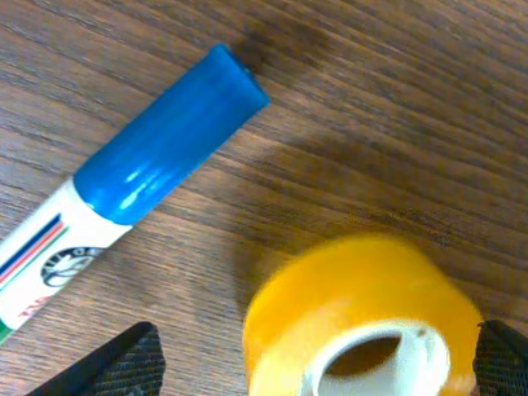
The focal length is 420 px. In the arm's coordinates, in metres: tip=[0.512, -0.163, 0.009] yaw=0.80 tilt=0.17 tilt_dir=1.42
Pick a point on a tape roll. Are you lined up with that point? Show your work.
Tape roll: at (363, 326)
Where the gripper would land: (320, 342)
Offset right in the picture ≈ 0.008 m
Offset up in the picture ≈ 0.006 m
Picture right, in the arm's axes = (cos(yaw), sin(yaw)) = (cos(0.80), sin(0.80)) = (0.697, 0.717)
Picture up, in the arm's axes = (-sin(yaw), cos(yaw)) = (-0.717, 0.697)
Move = offset right × picture right + offset up × picture up = 0.008 × (0.697, 0.717) + 0.006 × (-0.717, 0.697) = (0.001, 0.010) m
Goal = tip + move = (0.512, -0.163) + (0.001, 0.010) = (0.513, -0.153) m
Length of the move = √(0.001² + 0.010²) = 0.010 m
Lined up (within 0.02 m)? 0.010 < 0.02, so yes
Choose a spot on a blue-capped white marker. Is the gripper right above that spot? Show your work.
Blue-capped white marker: at (187, 123)
Where the gripper would land: (320, 342)
Offset right in the picture ≈ -0.025 m
Offset up in the picture ≈ 0.050 m
Picture right, in the arm's axes = (cos(yaw), sin(yaw)) = (cos(0.80), sin(0.80)) = (0.697, 0.717)
Picture up, in the arm's axes = (-sin(yaw), cos(yaw)) = (-0.717, 0.697)
Move = offset right × picture right + offset up × picture up = -0.025 × (0.697, 0.717) + 0.050 × (-0.717, 0.697) = (-0.053, 0.017) m
Goal = tip + move = (0.512, -0.163) + (-0.053, 0.017) = (0.459, -0.146) m
Length of the move = √((-0.053)² + 0.017²) = 0.056 m
Lined up (within 0.02 m)? 0.056 ≥ 0.02, so no
